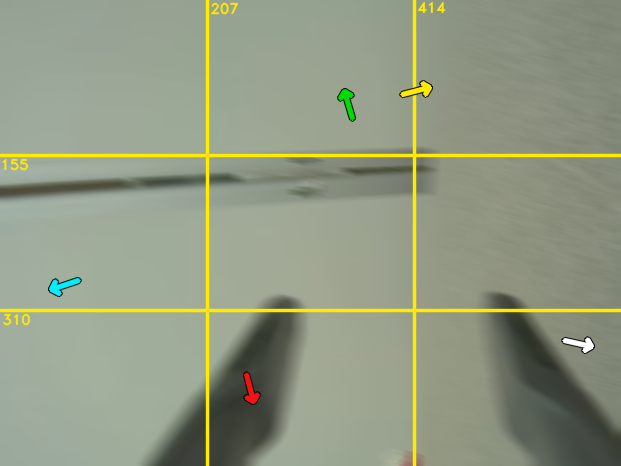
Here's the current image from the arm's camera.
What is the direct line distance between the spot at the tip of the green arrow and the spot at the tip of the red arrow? 666 millimeters
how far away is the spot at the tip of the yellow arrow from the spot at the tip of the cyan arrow 663 millimeters
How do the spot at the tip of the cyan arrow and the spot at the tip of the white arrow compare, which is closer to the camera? The spot at the tip of the white arrow
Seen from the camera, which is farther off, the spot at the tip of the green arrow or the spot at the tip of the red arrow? The spot at the tip of the green arrow
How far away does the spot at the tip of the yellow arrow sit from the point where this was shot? 699 millimeters
